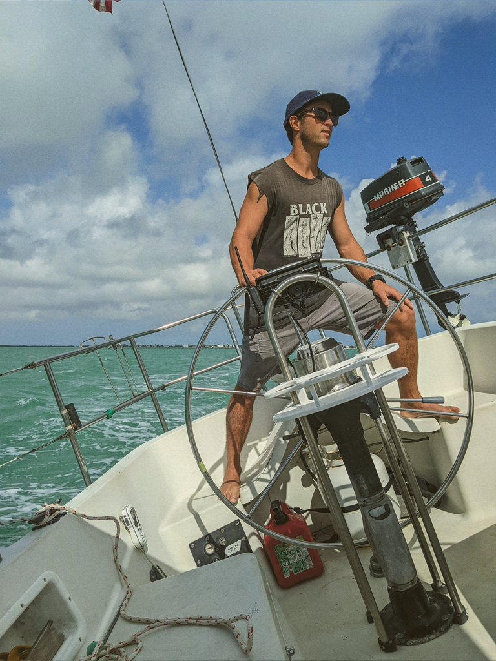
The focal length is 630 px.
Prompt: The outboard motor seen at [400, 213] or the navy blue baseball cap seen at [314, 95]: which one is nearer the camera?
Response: the navy blue baseball cap

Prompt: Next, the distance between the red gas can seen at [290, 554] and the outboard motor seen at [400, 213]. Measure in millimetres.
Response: 1972 mm

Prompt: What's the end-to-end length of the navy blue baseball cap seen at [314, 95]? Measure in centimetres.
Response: 24.5 cm

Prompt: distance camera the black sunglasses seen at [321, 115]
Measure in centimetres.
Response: 248.8 cm

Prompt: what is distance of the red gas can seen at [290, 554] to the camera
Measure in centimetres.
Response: 217.0 cm

